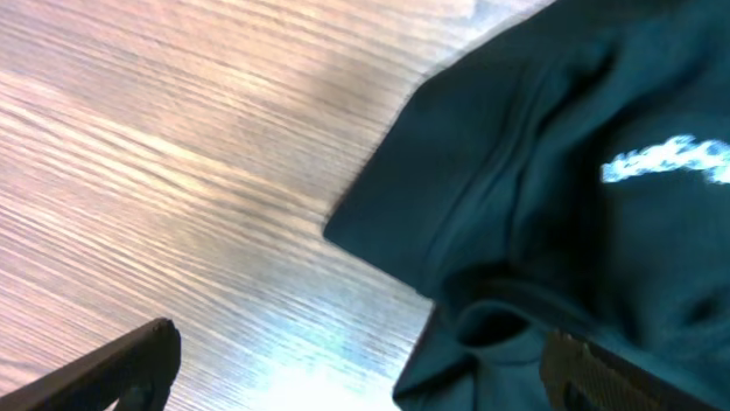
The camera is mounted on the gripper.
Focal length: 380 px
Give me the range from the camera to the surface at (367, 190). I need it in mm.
I'd say 202 millimeters.
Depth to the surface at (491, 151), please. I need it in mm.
I'd estimate 191 millimeters.
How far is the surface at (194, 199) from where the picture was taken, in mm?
The depth is 212 millimeters.
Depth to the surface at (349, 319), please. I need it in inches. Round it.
Its depth is about 8 inches.
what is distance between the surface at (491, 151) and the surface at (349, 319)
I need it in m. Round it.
I get 0.12 meters.
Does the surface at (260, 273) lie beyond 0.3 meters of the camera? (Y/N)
N
